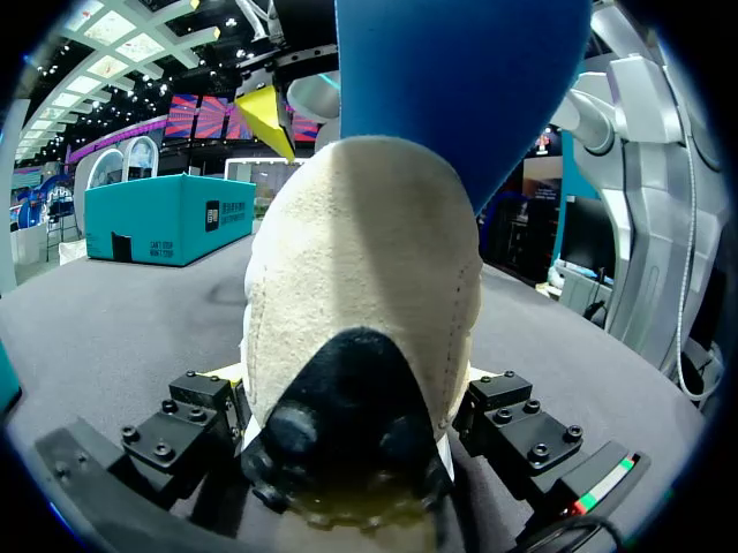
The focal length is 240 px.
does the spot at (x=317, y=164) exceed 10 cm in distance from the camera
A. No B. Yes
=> A. No
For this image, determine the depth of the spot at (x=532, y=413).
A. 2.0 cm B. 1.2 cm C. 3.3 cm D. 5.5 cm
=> D. 5.5 cm
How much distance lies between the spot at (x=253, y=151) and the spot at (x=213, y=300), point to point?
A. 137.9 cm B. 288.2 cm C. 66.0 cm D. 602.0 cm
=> D. 602.0 cm
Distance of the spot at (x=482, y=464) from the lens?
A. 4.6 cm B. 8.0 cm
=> B. 8.0 cm
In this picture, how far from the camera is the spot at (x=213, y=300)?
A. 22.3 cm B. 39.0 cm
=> A. 22.3 cm
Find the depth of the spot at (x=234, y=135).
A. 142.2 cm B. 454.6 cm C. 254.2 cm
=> B. 454.6 cm
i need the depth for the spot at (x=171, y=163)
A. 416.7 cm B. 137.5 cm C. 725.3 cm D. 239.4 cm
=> A. 416.7 cm
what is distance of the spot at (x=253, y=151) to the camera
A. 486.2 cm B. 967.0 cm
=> A. 486.2 cm
